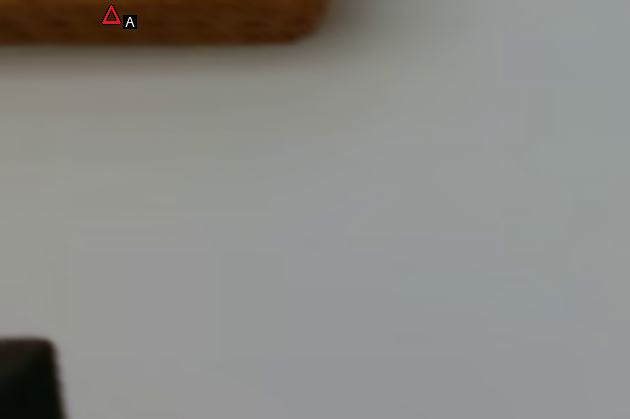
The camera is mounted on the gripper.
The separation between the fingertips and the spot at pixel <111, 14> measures 0.423 metres.
